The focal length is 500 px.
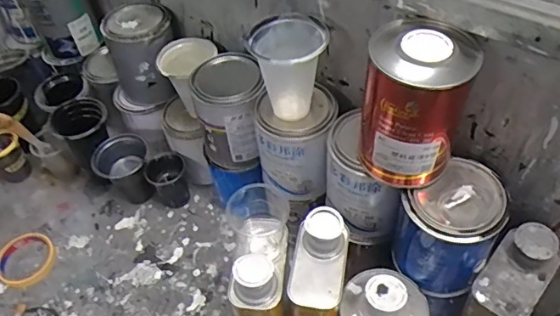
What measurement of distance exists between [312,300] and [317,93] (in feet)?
0.821

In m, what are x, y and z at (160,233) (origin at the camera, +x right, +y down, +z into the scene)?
(-0.204, 0.128, 0.850)

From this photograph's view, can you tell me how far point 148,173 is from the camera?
32.96 inches

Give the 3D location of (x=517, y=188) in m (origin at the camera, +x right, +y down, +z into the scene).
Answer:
(0.268, 0.034, 0.562)

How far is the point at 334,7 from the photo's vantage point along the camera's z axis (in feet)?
1.887

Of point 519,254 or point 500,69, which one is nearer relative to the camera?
point 500,69

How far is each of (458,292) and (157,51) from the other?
0.542 metres

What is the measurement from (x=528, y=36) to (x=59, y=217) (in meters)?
0.798

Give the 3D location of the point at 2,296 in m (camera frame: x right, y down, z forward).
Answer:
(-0.448, 0.223, 0.805)

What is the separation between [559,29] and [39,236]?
2.695 ft

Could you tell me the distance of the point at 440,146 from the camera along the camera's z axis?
49.0 centimetres

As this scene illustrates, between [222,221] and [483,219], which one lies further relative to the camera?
[222,221]

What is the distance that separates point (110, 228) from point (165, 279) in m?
0.151

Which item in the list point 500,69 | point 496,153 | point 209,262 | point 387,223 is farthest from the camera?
point 209,262

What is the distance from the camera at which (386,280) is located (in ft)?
1.820

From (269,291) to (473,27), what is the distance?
1.118 feet

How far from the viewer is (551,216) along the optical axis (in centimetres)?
55.7

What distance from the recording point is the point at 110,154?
85.4 cm

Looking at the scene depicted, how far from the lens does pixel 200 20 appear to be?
773mm

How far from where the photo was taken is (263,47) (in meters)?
0.579

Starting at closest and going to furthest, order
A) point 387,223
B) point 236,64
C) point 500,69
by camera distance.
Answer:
point 500,69, point 387,223, point 236,64

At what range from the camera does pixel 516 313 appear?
0.529m
